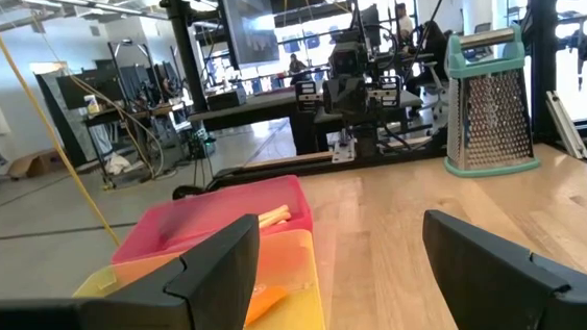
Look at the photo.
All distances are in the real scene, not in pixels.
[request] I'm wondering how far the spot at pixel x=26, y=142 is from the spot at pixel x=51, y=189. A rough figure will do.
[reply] 1140 millimetres.
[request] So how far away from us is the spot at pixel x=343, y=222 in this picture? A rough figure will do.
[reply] 533 millimetres.
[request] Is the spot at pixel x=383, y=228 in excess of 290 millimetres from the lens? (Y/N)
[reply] Y.
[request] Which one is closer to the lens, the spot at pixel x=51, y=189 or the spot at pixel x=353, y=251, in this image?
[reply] The spot at pixel x=353, y=251.
